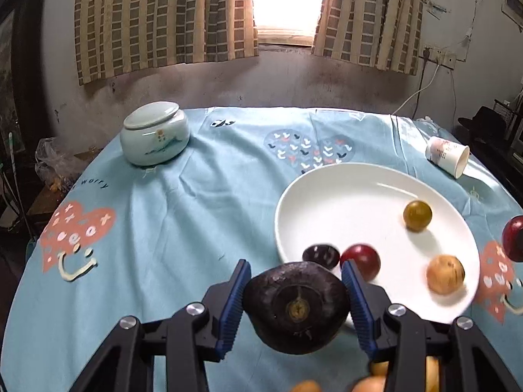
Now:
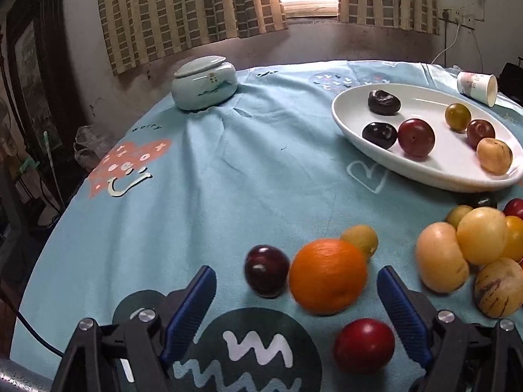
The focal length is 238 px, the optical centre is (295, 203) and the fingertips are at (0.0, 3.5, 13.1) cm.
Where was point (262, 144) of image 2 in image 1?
[201, 245]
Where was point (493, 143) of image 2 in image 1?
[447, 264]
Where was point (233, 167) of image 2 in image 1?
[172, 274]
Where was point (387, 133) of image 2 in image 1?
[328, 258]
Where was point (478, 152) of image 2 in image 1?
[428, 270]
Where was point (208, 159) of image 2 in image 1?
[149, 258]
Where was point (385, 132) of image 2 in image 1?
[326, 256]
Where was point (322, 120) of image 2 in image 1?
[267, 212]
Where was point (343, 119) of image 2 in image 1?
[285, 232]
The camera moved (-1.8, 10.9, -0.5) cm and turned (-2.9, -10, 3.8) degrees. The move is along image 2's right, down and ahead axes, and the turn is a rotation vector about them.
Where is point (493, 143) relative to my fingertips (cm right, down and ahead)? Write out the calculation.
Match in image 1: (447, 264)
Lens distortion: too large to triangulate
Estimated depth ≈ 18.3 cm
Right of the camera ≈ 21.5 cm
Down from the camera ≈ -6.5 cm
From the fingertips = (right, down, depth) − fingertips = (21.5, -6.5, 18.3) − (0.0, 3.5, 13.1) = (21.5, -10.0, 5.2) cm
Is that point where the fingertips would close? no
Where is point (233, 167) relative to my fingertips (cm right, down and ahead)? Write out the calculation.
Match in image 1: (172, 274)
Lens distortion: too large to triangulate
Estimated depth ≈ 24.3 cm
Right of the camera ≈ -6.6 cm
Down from the camera ≈ -3.8 cm
From the fingertips = (right, down, depth) − fingertips = (-6.6, -3.8, 24.3) − (0.0, 3.5, 13.1) = (-6.6, -7.3, 11.2) cm
Is that point where the fingertips would close? no
